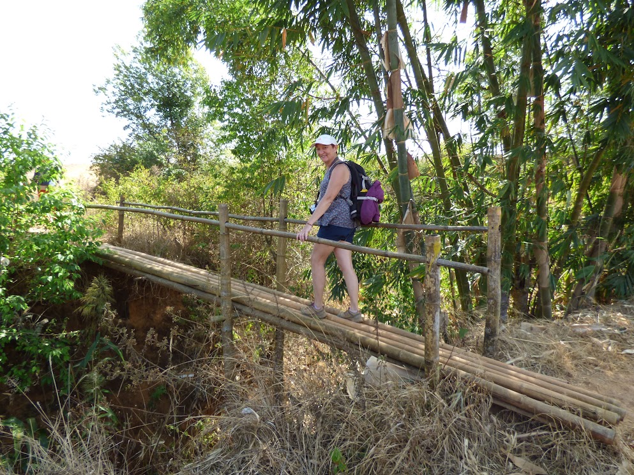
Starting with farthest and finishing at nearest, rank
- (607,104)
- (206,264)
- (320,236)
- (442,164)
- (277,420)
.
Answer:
(206,264) → (442,164) → (607,104) → (320,236) → (277,420)

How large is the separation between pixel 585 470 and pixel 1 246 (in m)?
5.12

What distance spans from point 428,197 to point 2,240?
4.38 m

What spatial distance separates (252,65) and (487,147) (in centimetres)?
412

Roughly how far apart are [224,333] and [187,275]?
3.46ft

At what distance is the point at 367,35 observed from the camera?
423 cm

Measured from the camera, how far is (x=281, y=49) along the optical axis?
4.64 metres

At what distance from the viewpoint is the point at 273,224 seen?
7.13 metres

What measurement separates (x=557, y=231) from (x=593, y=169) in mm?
882

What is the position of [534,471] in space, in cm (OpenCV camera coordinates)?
(108, 116, 211)

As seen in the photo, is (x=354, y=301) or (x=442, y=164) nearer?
(x=354, y=301)

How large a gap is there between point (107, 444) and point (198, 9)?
606 cm

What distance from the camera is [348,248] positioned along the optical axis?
2.73 meters

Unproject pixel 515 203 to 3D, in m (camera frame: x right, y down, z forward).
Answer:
(1.94, -0.33, 4.16)

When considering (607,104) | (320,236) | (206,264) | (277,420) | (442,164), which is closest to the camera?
(277,420)

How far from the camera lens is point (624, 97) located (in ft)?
11.8

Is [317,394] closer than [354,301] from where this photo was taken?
Yes

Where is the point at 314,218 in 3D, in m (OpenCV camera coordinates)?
(-0.02, -0.13, 2.94)

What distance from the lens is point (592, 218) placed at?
4766 mm

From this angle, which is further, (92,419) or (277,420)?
(92,419)

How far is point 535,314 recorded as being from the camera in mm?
4910

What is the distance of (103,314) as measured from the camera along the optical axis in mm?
4855

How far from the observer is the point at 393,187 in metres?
4.36
